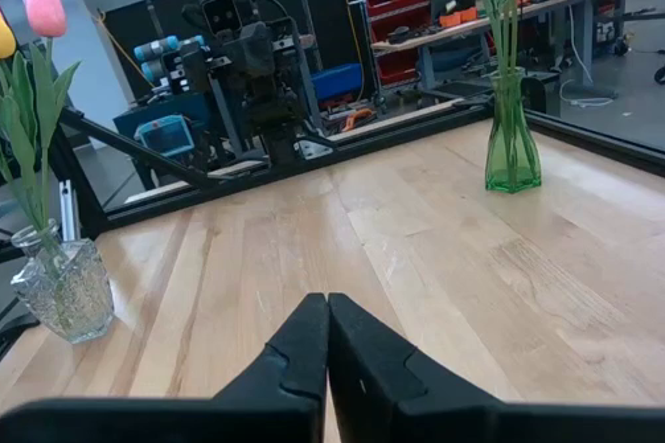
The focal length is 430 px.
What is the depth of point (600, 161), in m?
0.48
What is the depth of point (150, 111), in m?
2.83
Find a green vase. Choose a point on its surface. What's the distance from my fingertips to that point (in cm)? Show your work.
Where the fingertips would meet: at (330, 308), depth ≈ 10.9 cm
Green vase: at (514, 175), depth ≈ 46.9 cm
Forward = object depth - fingertip depth = 46.9 - 10.9 = 36.0 cm
Right of the fingertips ≈ 23.8 cm
Down from the fingertips ≈ -8.5 cm
Distance = √(forward² + right² + down²) = √(36.0² + 23.8² + (-8.5)²) = 44.0 cm
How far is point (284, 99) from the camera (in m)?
0.68
